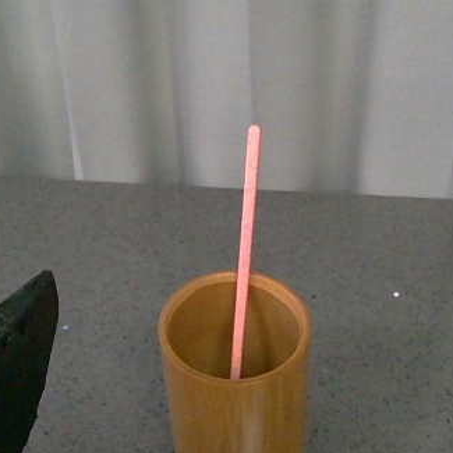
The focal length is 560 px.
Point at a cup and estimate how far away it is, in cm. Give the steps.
Position in the image: (239, 428)
Edges: (165, 381), (305, 381)
Apparent size = 305 - 165 = 140 px
True size ≈ 7.2 cm
Depth = focal length * true size / apparent size = 560 * 7.2 / 140 = 28.8 cm
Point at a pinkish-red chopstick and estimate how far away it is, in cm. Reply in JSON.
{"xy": [239, 303], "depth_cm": 31.2}
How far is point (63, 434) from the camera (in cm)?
38.0
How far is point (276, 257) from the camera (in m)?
0.54
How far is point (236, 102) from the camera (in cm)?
59.2
